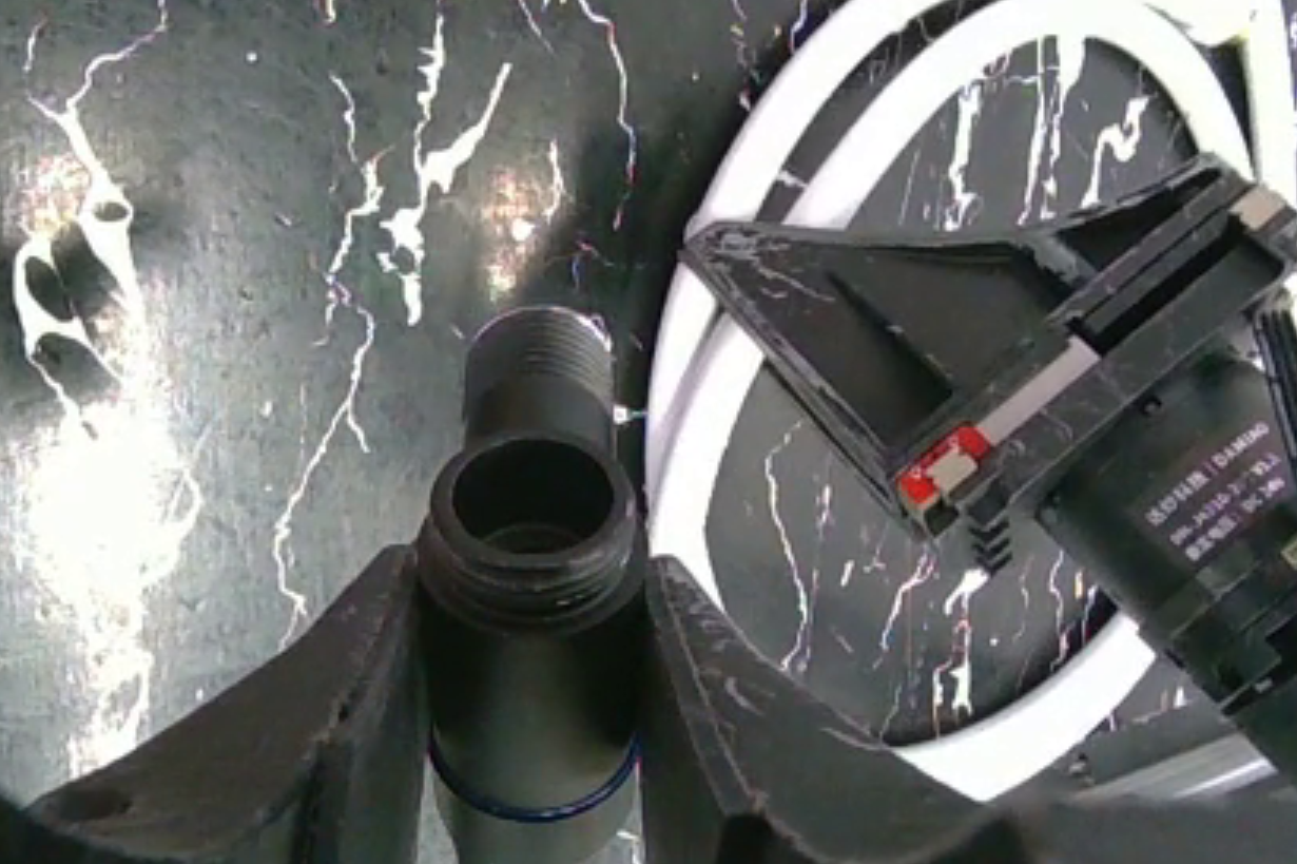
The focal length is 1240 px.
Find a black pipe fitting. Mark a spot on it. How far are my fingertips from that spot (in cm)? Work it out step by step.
Where the fingertips would meet: at (529, 574), depth ≈ 14.9 cm
Black pipe fitting: at (533, 735), depth ≈ 12.9 cm
Forward = object depth − fingertip depth = 12.9 − 14.9 = -2.0 cm
Right of the fingertips ≈ 0.1 cm
Down from the fingertips ≈ 1.4 cm
Total distance = √(forward² + right² + down²) = √((-2.0)² + 0.1² + 1.4²) = 2.4 cm
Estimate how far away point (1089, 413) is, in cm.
24.8
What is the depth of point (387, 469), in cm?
29.5
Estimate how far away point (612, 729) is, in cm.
13.3
